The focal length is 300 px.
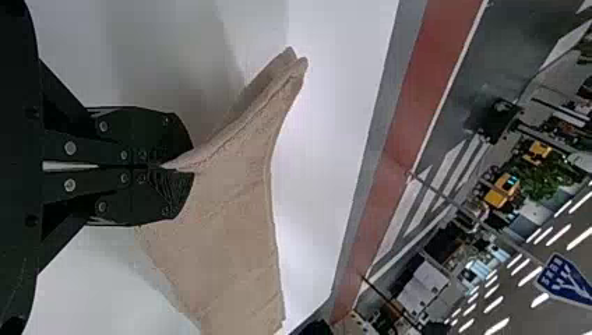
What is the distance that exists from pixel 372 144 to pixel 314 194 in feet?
7.070

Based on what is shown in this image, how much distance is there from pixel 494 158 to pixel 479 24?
5.697 metres

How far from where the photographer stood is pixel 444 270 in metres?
7.978

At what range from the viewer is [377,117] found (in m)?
2.383

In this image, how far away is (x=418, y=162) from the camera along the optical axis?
3.656 meters

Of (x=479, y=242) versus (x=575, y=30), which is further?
(x=479, y=242)

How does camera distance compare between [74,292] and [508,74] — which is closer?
[74,292]

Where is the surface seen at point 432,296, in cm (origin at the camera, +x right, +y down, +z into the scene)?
(354.9, 341.0, 784.0)

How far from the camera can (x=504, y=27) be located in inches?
117.43

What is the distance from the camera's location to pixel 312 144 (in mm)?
440

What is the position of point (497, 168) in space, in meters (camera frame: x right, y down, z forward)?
(4.960, 0.049, 7.381)

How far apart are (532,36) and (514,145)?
5063mm

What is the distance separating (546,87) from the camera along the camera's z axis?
5529mm

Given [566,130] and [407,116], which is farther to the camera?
[566,130]

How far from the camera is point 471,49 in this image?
2758 mm

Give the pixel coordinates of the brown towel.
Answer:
[231,244]

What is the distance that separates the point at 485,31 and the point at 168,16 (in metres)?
3.294

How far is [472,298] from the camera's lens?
835.5 cm
